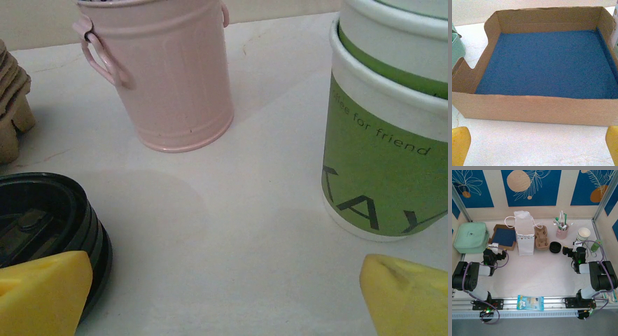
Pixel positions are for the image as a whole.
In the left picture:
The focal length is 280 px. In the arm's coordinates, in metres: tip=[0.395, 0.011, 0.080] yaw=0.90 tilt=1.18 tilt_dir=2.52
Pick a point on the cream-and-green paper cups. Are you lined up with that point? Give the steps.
Cream-and-green paper cups: pixel (381, 154)
Where the gripper would land if lowered straight down: (239, 314)
Offset right in the image ~ 0.062 m
Offset up in the image ~ 0.039 m
Image right, in the arm's axes = (cos(yaw), sin(yaw)) = (cos(0.90), sin(0.90)) = (0.622, 0.783)
Image up, in the arm's axes = (-sin(yaw), cos(yaw)) = (-0.783, 0.622)
Move = offset right * image right + offset up * image up = 0.062 * (0.622, 0.783) + 0.039 * (-0.783, 0.622) = (0.008, 0.073) m
Goal = tip + move = (0.395, 0.011) + (0.008, 0.073) = (0.403, 0.084) m
Distance to move = sqrt(0.008**2 + 0.073**2) = 0.073 m
Lined up (within 0.02 m)? 0.073 >= 0.02, so no
